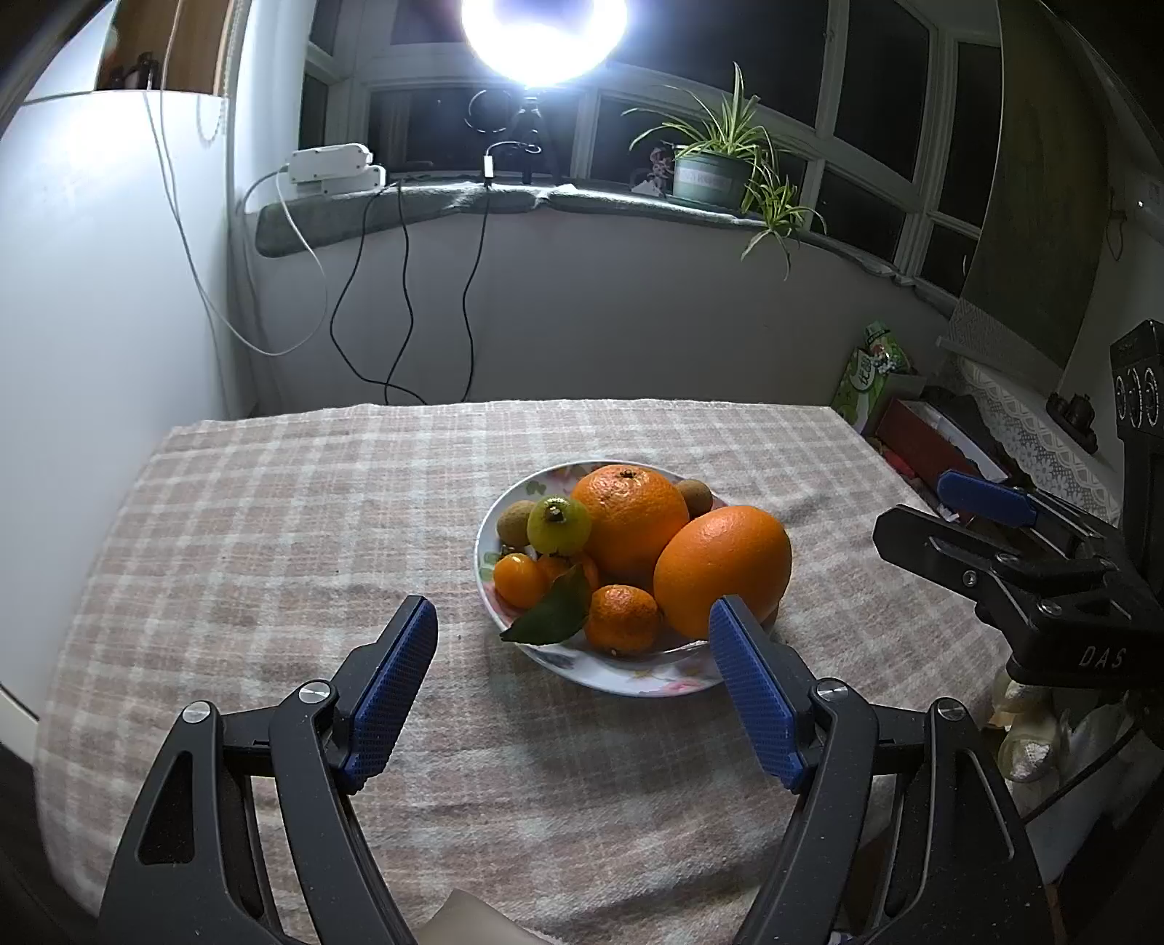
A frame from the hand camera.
I need the width of the yellow-green fruit at (559, 523). Answer: Approx. 33mm.
Depth-wise, which is further back, the green leaf at (555, 618) or the potted plant at (725, 149)? Answer: The potted plant.
Based on this photo, what's the distance between the yellow-green fruit at (559, 523) and the potted plant at (725, 149)? Answer: Approx. 746mm.
